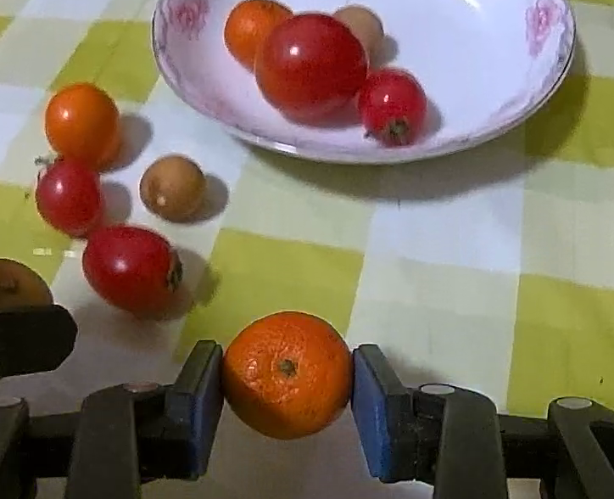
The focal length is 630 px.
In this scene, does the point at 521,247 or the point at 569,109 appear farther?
the point at 569,109

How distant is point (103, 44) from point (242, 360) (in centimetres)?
22.5

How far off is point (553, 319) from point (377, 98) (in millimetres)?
100

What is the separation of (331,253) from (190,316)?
5.5cm

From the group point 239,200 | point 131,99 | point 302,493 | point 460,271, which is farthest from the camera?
point 131,99

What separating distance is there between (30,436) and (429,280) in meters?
0.158

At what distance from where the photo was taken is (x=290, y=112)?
23.6 centimetres

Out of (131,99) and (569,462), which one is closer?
(569,462)

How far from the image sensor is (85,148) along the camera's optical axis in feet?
0.782

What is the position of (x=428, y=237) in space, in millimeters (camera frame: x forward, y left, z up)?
(227, -44, 4)

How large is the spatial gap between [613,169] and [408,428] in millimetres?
184

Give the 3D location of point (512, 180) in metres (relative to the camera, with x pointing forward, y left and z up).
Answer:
(0.237, -0.080, 0.026)

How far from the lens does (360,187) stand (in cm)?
24.1

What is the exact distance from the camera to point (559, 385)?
19.2 centimetres

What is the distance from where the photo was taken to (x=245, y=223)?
23.6cm

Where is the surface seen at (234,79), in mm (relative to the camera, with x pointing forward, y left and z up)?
(262, 31, 72)

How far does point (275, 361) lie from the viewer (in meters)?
0.133

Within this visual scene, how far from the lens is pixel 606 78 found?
0.859 feet

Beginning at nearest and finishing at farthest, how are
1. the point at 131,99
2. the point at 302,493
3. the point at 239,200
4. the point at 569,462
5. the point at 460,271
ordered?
1. the point at 569,462
2. the point at 302,493
3. the point at 460,271
4. the point at 239,200
5. the point at 131,99

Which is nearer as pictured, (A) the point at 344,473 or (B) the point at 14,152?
(A) the point at 344,473

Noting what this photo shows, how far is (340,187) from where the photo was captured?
0.242 metres

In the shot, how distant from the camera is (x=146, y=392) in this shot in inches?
3.98

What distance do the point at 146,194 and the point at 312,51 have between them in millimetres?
81
